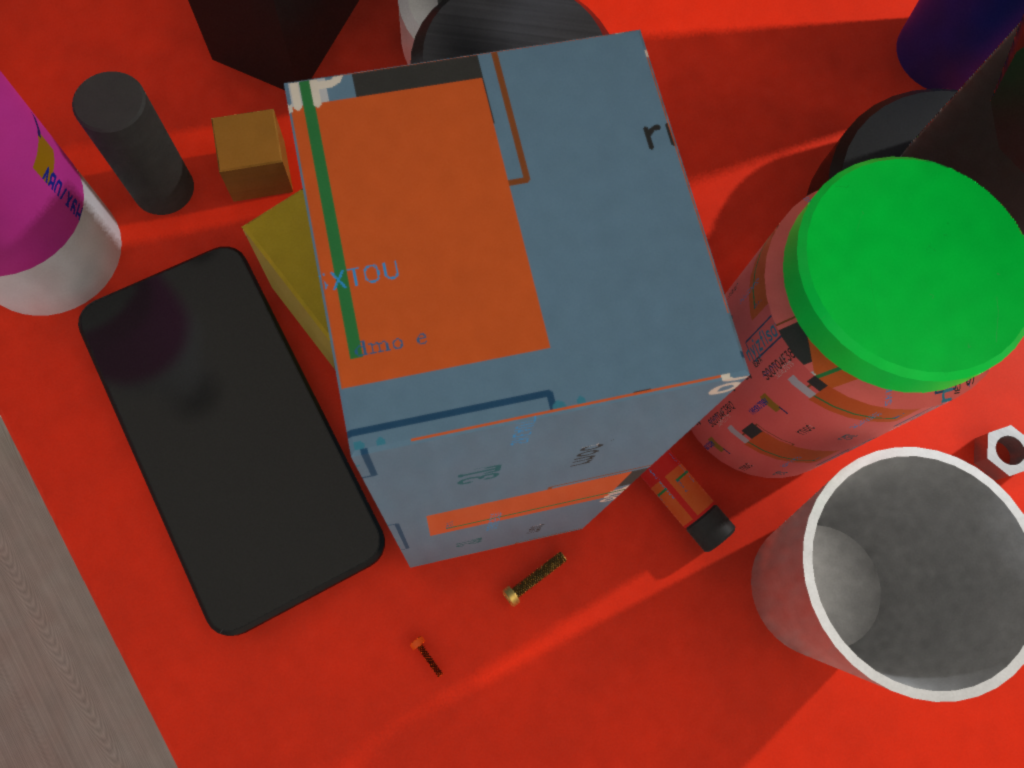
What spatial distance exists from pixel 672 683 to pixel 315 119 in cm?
26.0

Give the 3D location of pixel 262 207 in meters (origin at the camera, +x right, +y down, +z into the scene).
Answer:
(-0.110, -0.078, 0.383)

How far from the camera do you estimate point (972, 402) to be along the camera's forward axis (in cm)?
37.8

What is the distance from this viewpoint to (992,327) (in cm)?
24.1

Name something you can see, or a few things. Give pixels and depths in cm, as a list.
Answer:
- bolt (533,579): 33.8 cm
- jar (867,314): 23.9 cm

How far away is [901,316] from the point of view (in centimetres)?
24.0

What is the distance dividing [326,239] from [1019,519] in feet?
0.789

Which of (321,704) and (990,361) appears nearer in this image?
(990,361)

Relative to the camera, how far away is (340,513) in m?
0.338

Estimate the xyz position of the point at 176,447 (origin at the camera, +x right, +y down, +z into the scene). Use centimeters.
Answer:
(-13.2, 2.5, 34.1)

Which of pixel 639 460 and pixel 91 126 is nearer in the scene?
pixel 639 460

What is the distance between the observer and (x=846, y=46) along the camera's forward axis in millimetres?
429

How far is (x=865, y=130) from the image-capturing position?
0.373m

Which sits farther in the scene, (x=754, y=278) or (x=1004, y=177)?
(x=1004, y=177)

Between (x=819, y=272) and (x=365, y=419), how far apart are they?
15.2cm

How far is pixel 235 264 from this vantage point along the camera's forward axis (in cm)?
36.5

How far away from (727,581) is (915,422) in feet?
0.362

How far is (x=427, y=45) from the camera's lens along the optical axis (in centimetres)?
26.9
